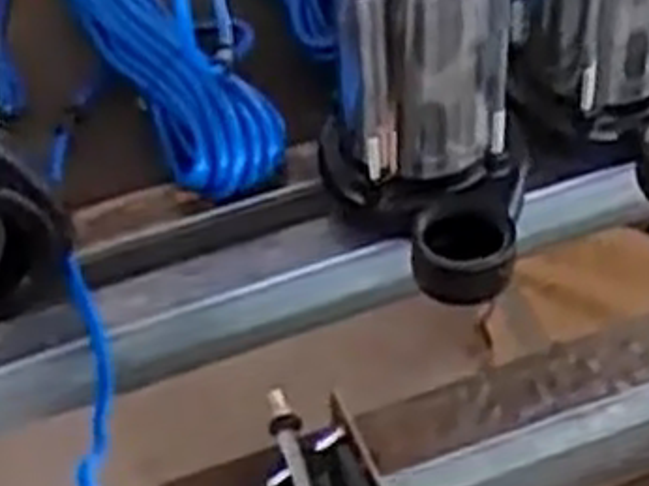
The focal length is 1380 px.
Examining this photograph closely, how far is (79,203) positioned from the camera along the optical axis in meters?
0.847

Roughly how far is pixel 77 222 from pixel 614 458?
1.142 ft

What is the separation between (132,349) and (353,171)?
0.547ft

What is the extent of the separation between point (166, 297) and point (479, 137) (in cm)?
20.2

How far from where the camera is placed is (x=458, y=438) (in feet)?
2.348

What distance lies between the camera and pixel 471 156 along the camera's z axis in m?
0.797

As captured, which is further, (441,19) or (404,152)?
(404,152)

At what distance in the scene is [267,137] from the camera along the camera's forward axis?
82.9cm

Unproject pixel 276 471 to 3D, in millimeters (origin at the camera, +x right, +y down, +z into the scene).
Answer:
(-24, 114, 691)

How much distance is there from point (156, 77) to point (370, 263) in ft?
0.602

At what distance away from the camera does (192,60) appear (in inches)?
33.76

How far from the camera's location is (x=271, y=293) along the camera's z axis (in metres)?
0.802

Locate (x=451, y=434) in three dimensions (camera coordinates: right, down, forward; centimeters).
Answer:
(6.5, 9.8, 71.5)

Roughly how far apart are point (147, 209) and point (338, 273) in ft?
0.414

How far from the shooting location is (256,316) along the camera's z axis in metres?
0.807

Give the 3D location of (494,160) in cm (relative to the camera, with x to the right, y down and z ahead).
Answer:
(9.9, -4.8, 80.1)

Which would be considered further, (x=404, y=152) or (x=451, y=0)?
(x=404, y=152)

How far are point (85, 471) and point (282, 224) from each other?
26.3cm

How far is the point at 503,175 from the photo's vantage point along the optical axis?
2.628ft

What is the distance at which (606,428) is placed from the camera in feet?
2.459
